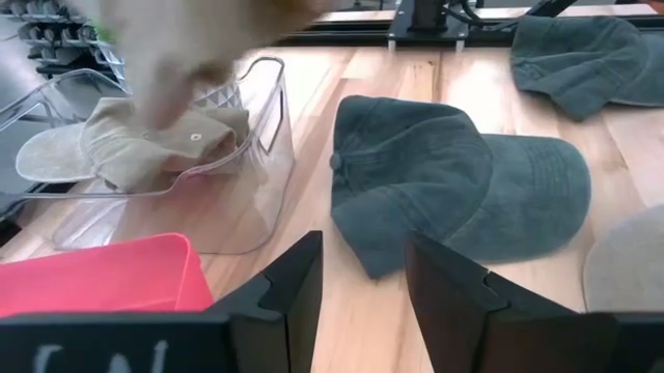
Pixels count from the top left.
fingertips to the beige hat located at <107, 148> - 0.254 metres.
